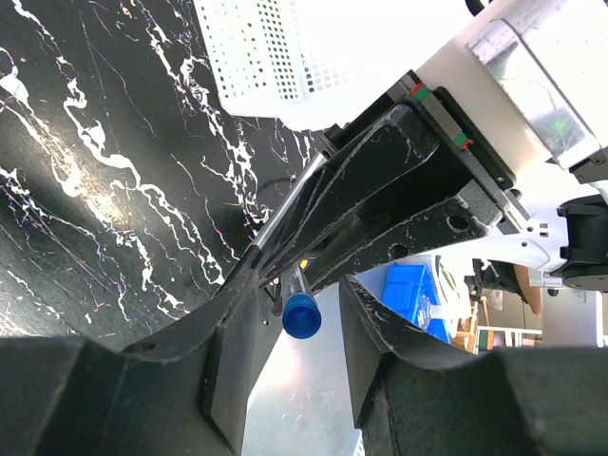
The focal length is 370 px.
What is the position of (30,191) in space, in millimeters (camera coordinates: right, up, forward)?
(-201, 29, 268)

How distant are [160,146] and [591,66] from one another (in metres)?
0.35

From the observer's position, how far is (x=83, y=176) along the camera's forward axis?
0.30m

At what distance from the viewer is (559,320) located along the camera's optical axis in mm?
836

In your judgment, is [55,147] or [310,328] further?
[55,147]

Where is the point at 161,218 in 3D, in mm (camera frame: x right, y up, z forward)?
(-140, 12, 362)

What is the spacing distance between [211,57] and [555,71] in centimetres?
39.7

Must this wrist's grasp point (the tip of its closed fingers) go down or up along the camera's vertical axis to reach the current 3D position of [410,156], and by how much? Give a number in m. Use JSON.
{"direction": "up", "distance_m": 0.047}

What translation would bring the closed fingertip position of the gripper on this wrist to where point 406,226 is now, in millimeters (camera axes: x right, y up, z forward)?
(45, 21, 10)

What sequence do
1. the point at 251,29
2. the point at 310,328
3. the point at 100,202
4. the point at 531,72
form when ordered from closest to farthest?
the point at 531,72 → the point at 310,328 → the point at 100,202 → the point at 251,29

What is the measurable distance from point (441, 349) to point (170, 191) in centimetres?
34.6

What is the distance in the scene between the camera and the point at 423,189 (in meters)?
0.16

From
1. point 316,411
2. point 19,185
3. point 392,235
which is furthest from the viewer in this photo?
point 316,411

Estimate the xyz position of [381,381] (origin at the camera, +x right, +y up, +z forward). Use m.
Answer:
(0.015, -0.030, 0.074)

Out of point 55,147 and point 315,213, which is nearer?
point 315,213

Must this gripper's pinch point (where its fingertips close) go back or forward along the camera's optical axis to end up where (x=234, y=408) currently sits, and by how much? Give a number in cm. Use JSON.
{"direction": "back", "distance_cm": 5.7}

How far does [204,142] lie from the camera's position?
1.358ft

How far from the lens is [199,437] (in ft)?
0.23

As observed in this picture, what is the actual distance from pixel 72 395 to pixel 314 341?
22.56 inches

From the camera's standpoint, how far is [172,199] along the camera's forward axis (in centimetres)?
37.4

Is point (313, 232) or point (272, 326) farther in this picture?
point (272, 326)

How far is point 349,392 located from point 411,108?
2.073 feet

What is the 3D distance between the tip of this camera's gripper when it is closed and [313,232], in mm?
34

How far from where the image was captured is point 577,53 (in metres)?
0.08

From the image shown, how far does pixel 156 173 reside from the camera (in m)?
0.36

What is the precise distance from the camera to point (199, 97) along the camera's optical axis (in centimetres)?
41.1

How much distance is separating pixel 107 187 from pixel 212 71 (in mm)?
196
